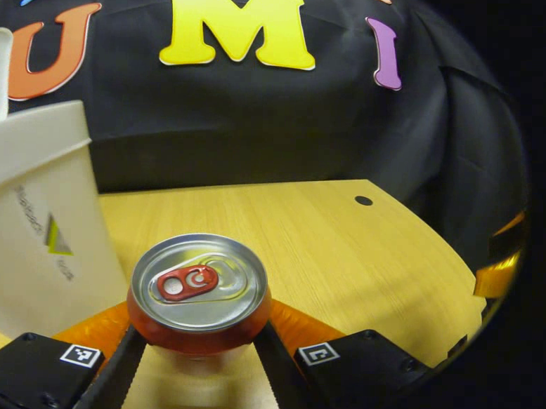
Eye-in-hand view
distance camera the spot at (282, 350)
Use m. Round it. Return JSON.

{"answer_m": 0.08}

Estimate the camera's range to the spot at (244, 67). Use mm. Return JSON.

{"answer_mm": 380}

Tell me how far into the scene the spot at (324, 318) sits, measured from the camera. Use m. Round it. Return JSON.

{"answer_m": 0.26}

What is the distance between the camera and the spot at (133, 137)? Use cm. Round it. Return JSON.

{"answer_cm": 37}

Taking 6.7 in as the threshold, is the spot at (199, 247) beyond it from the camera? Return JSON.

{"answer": false}

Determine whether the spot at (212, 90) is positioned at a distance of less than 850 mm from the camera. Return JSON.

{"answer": true}

